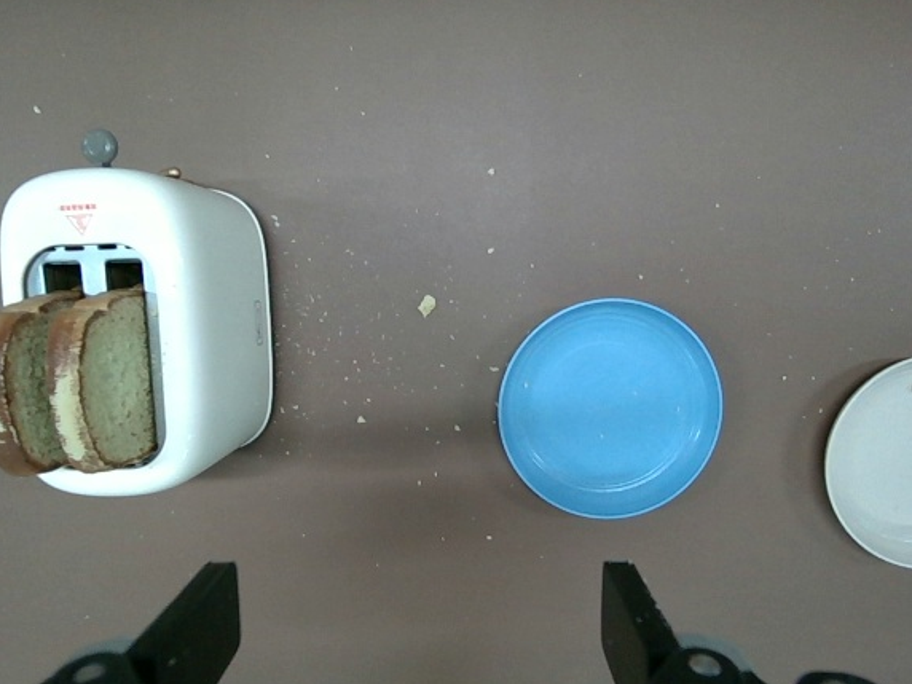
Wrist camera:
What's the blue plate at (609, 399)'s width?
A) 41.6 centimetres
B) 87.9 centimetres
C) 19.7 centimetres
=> C) 19.7 centimetres
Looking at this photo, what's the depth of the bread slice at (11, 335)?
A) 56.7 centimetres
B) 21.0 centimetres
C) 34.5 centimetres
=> C) 34.5 centimetres
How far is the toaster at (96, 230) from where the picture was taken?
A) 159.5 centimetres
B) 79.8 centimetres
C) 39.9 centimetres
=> C) 39.9 centimetres
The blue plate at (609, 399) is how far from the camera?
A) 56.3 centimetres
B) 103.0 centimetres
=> A) 56.3 centimetres
